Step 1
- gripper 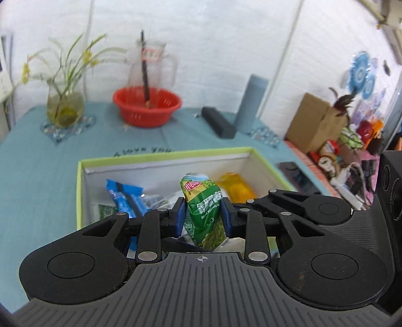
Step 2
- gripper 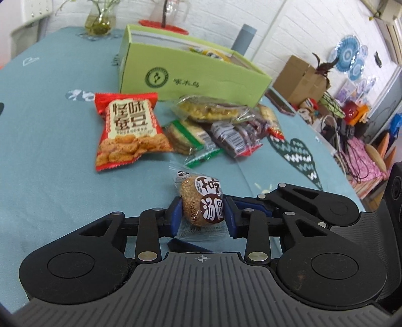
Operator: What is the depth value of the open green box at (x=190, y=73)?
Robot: 0.272 m
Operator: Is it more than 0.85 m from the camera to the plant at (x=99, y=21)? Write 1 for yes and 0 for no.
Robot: 0
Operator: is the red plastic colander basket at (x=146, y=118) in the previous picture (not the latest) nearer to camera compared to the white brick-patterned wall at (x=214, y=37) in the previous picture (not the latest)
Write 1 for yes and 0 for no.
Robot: 1
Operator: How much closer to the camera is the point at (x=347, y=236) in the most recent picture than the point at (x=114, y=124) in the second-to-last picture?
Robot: 0.335 m
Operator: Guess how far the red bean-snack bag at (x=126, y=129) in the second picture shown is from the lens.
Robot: 0.185 m
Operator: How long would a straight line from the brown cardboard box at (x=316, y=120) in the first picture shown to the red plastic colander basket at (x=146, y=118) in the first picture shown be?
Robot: 0.693 m
